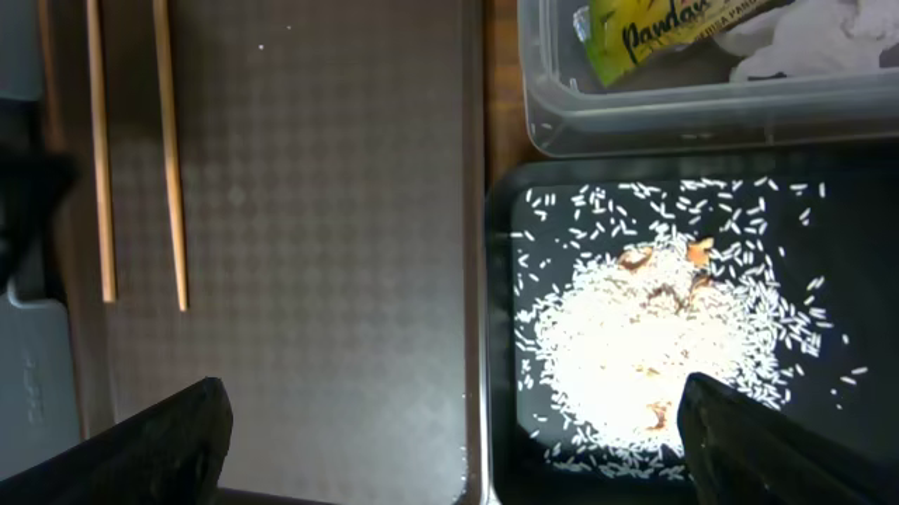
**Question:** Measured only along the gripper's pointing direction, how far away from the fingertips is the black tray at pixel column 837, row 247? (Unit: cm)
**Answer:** 13.4 cm

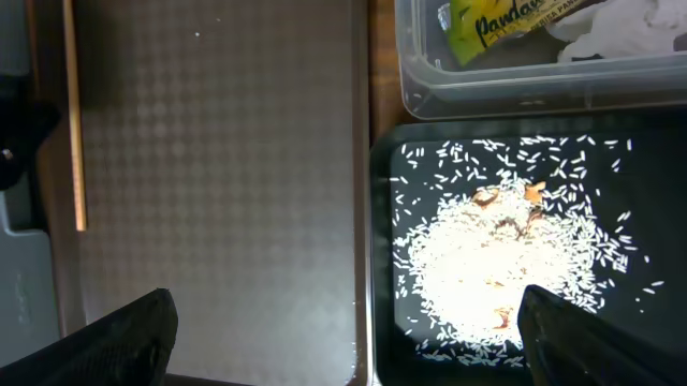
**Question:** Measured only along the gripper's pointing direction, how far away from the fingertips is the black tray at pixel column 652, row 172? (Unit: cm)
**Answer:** 13.6 cm

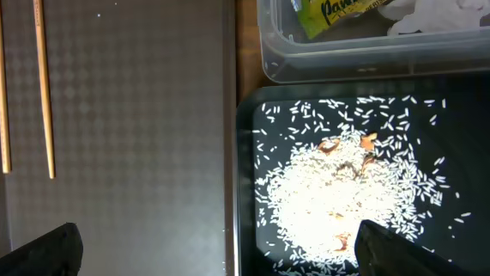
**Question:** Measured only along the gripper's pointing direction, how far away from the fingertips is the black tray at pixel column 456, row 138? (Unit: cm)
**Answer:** 13.4 cm

